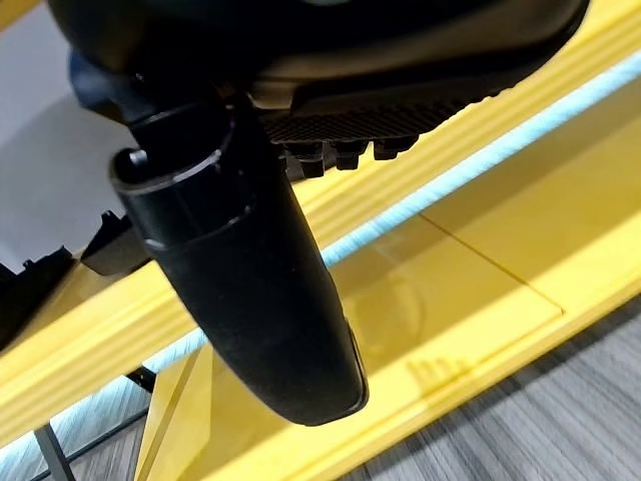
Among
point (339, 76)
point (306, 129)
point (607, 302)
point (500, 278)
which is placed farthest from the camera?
point (500, 278)

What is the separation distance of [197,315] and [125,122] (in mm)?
39

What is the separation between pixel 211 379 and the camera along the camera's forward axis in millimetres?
764

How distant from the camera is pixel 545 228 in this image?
625 millimetres

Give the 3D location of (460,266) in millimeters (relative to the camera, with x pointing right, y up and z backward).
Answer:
(302, -39, -657)

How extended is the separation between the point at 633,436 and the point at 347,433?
1.511 ft

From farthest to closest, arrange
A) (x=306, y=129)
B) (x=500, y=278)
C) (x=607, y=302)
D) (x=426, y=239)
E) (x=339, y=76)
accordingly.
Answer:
(x=426, y=239) > (x=500, y=278) > (x=607, y=302) > (x=306, y=129) > (x=339, y=76)

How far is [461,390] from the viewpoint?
475mm

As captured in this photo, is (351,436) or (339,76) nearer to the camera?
(339,76)

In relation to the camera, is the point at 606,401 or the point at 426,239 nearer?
the point at 606,401

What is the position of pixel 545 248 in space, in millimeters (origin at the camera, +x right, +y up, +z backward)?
(438, -1, -593)

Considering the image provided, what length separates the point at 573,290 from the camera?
508mm

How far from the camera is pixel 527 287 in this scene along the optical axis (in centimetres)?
55.1

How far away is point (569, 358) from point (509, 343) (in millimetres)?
226

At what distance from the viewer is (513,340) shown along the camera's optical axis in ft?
1.619

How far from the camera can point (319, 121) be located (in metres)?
0.072

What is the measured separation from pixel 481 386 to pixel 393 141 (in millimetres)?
495

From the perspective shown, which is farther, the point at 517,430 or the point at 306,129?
the point at 517,430

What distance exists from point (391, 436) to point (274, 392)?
490 mm

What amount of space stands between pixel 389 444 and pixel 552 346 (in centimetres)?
29.2

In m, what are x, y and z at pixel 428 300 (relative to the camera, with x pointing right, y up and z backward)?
(0.224, -0.109, -0.631)

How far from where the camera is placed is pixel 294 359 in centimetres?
6.9

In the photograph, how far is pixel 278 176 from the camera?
0.204ft
